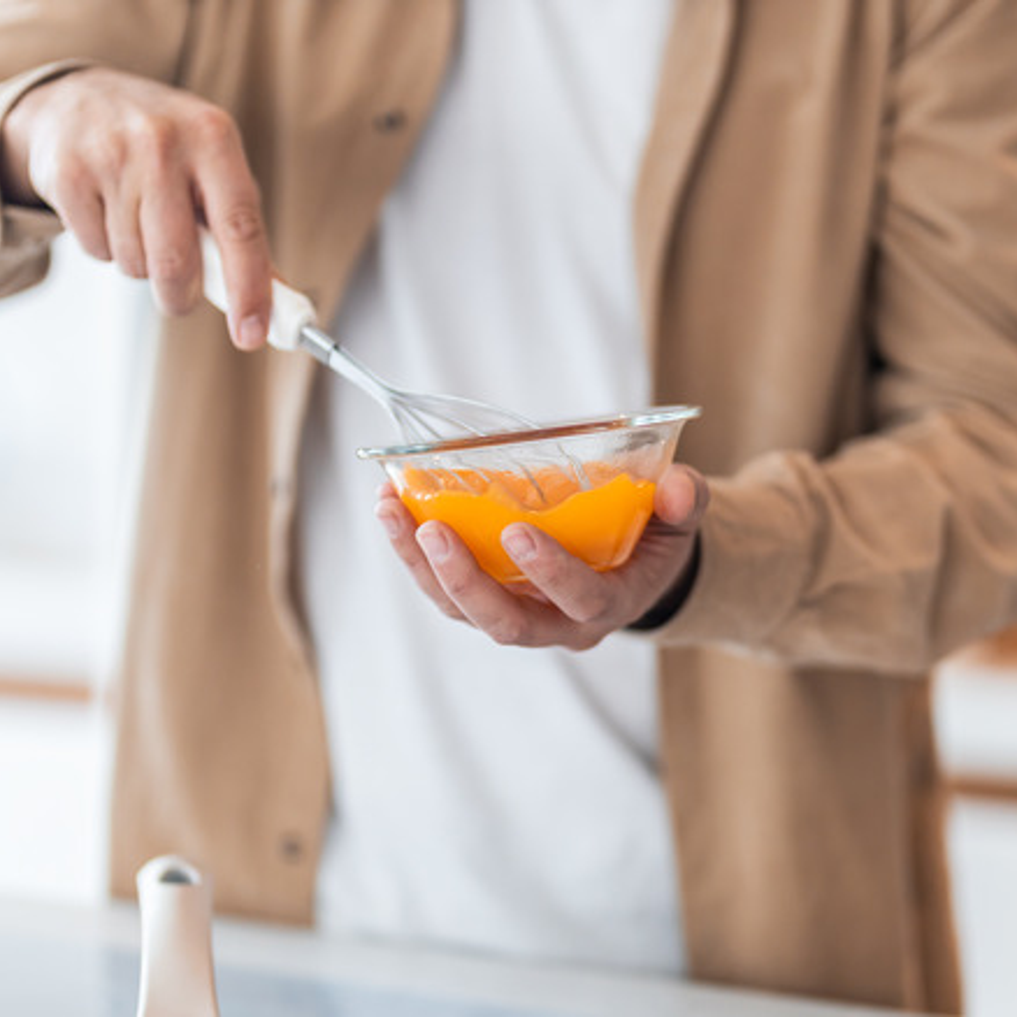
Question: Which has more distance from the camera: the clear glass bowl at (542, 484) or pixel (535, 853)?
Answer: pixel (535, 853)

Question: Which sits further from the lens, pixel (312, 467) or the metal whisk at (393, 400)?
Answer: pixel (312, 467)

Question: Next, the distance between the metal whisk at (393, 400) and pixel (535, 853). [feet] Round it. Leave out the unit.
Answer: 1

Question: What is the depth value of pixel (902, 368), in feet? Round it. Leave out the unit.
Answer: 4

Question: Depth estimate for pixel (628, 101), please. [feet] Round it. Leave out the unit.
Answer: 4

